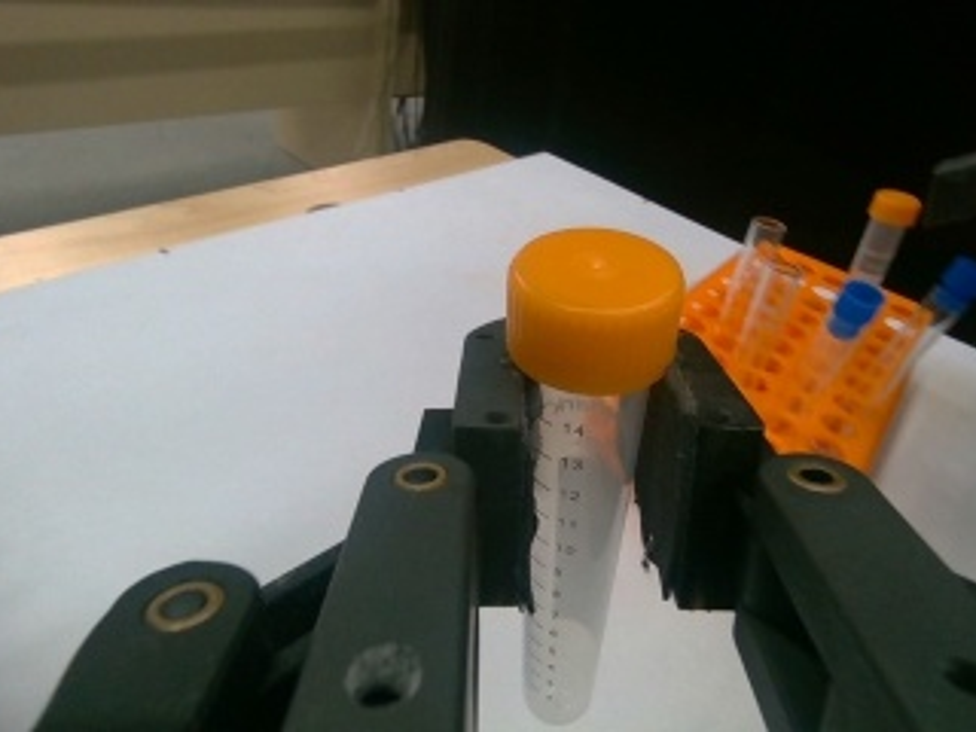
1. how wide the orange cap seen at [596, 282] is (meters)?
0.022 m
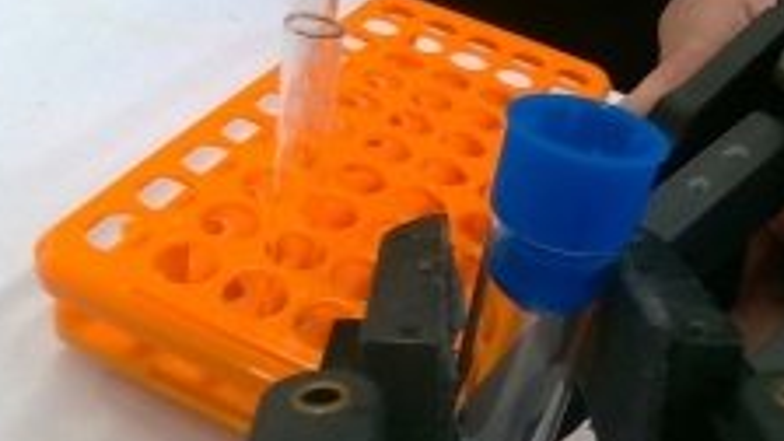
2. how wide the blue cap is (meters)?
0.016 m
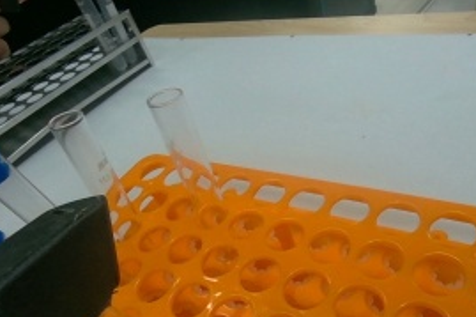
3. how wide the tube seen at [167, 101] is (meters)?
0.015 m
